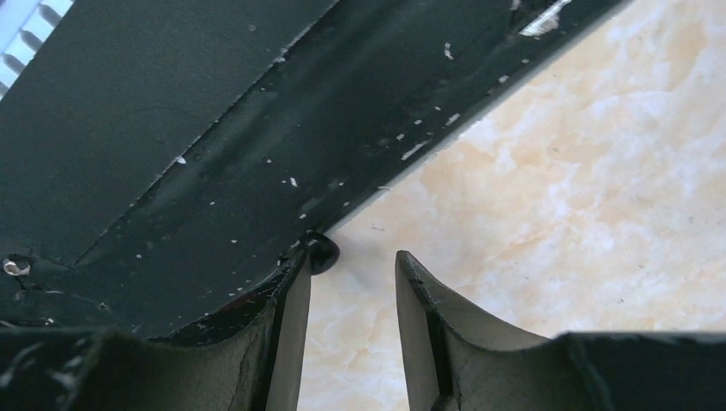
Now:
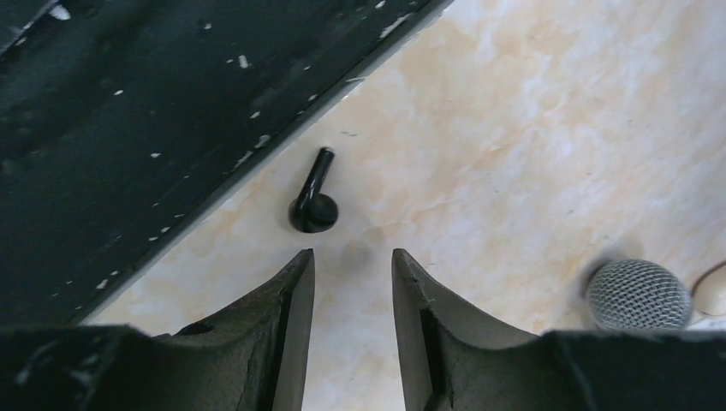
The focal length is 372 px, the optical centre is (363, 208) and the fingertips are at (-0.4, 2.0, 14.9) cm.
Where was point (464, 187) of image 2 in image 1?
[491, 272]
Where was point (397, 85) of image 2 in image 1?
[420, 192]
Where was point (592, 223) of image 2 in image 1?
[652, 314]
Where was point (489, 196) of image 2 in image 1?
[518, 281]
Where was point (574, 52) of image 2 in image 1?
[607, 159]
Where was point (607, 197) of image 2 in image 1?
[670, 290]
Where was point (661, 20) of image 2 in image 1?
[720, 124]
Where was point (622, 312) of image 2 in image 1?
out of view
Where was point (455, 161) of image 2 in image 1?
[479, 251]
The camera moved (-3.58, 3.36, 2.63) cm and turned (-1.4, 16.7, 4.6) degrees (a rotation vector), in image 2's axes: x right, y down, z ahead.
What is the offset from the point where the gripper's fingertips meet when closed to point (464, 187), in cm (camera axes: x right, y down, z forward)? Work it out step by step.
Same point in image 1: (491, 272)
Lens distortion: small
With the camera's turn undone = (491, 272) rotated by (1.4, -16.7, -4.6) degrees = (382, 254)
Parallax in x = 382 − 464 = -82 px
Pixels from centre = 382 − 363 = 19 px
Depth = (focal length × move right − pixels from centre × move ahead) / parallax = (372 × (-3.58) − 19 × 2.63) / (-82) = (-1331.76 − 49.97) / (-82) = -1381.73 / (-82) = 16.9 cm
Right of the camera = (x − centre x) × depth / focal length = (464 − 363) × 16.9 / 372 = 4.6 cm
Down from the camera = (y − centre y) × depth / focal length = (187 − 208) × 16.9 / 372 = -1.0 cm
Offset = (right, down, depth) − fingertips = (4.6, -1.0, 16.9) − (-0.4, 2.0, 14.9) = (5.0, -3.0, 2.0) cm
Between the fingers? no
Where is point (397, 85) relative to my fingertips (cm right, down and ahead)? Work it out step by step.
Same point in image 1: (420, 192)
Lens distortion: small
With the camera's turn undone = (420, 192) rotated by (1.4, -16.7, -4.6) degrees = (309, 183)
Parallax in y = 183 − 85 = 98 px
Pixels from centre = 183 − 208 = -25 px
Depth = (focal length × move down − pixels from centre × move ahead) / parallax = (372 × 3.36 − (-25) × 2.63) / 98 = (1249.92 − (-65.75)) / 98 = 1315.67 / 98 = 13.4 cm
Right of the camera = (x − centre x) × depth / focal length = (397 − 363) × 13.4 / 372 = 1.2 cm
Down from the camera = (y − centre y) × depth / focal length = (85 − 208) × 13.4 / 372 = -4.4 cm
Offset = (right, down, depth) − fingertips = (1.2, -4.4, 13.4) − (-0.4, 2.0, 14.9) = (1.6, -6.4, -1.5) cm
Between the fingers? no
